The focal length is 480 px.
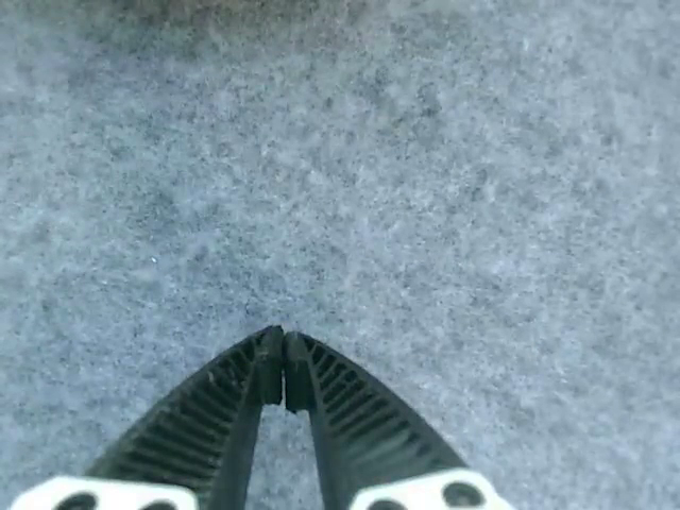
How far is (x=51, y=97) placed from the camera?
168mm

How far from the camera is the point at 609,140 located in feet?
0.544

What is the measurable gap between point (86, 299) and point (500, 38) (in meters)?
0.169

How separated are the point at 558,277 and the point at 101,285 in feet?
0.506

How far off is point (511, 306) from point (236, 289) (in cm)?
9.4

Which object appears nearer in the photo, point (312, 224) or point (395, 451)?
point (395, 451)

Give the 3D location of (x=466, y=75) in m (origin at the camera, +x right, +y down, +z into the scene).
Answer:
(0.043, -0.064, 0.170)

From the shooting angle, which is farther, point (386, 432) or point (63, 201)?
point (63, 201)

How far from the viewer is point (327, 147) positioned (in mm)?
169

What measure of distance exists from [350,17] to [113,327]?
135mm

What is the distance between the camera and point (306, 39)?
17.2 centimetres

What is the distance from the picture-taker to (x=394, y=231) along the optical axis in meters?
0.166

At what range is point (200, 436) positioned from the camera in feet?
0.297

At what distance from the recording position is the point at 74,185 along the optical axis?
0.166 m

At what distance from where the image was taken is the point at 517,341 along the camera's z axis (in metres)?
0.162

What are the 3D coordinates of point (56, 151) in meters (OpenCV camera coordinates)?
(-0.101, -0.036, 0.167)

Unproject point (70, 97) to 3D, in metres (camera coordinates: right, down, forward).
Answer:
(-0.097, -0.056, 0.169)

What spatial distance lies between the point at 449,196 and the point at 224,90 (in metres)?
0.088

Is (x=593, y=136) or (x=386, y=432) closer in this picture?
(x=386, y=432)

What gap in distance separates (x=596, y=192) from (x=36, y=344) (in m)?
0.195

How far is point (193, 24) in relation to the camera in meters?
0.172
